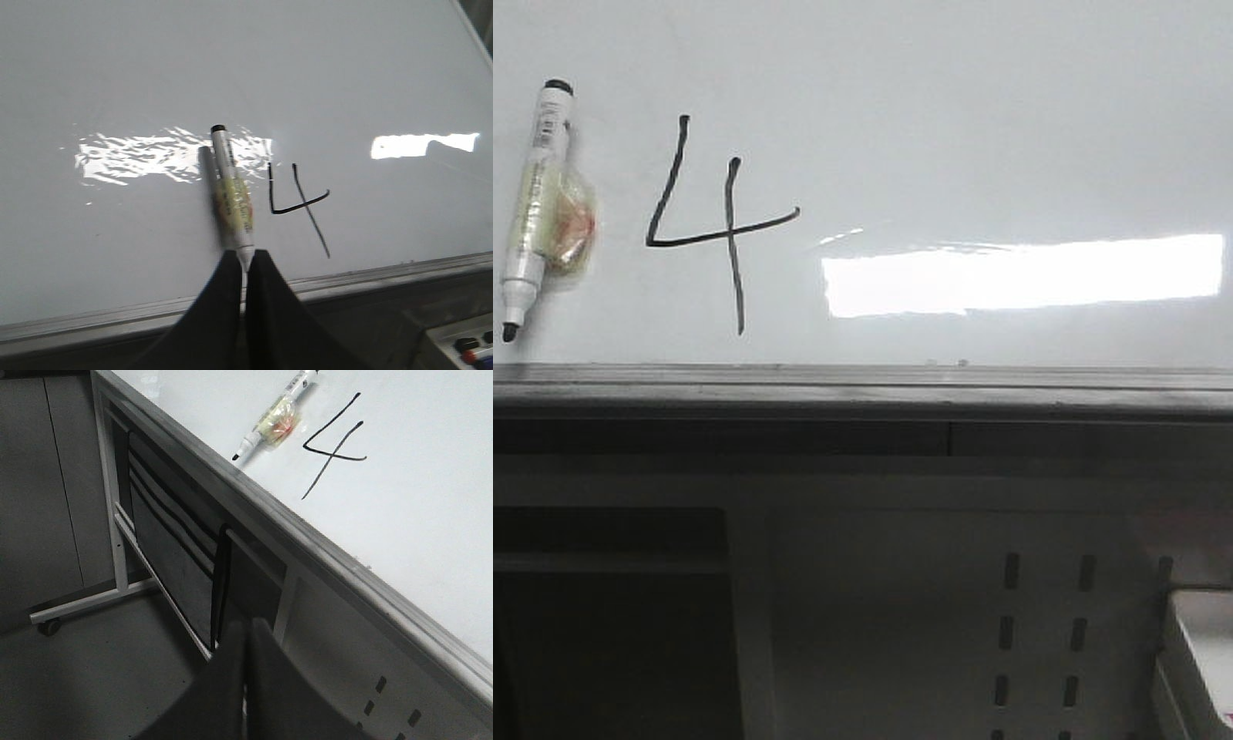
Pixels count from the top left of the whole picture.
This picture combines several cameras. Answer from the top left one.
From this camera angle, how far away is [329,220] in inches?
13.35

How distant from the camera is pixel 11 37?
306 mm

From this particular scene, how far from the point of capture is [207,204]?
307mm

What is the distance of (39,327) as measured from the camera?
229 millimetres

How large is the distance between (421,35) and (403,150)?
22.9cm

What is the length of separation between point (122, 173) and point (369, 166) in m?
0.242

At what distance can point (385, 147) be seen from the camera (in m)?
0.415

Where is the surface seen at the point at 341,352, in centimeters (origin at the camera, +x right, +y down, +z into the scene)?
(1.6, 3.2, 6.7)

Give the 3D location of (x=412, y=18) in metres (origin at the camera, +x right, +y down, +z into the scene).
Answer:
(0.243, -0.223, 0.564)

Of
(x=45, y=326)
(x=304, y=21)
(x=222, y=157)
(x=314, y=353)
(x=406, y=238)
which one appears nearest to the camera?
(x=314, y=353)

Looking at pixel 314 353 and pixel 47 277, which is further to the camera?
pixel 47 277

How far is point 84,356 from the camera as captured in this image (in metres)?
0.235

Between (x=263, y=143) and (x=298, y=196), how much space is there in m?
0.058

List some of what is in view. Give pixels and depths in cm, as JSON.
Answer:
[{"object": "marker", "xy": [232, 200], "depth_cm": 29.9}]

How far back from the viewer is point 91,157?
0.950ft

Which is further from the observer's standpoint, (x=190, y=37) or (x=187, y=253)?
(x=190, y=37)

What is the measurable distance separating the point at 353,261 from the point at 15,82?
1.008ft

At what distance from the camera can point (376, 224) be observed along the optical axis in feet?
1.176
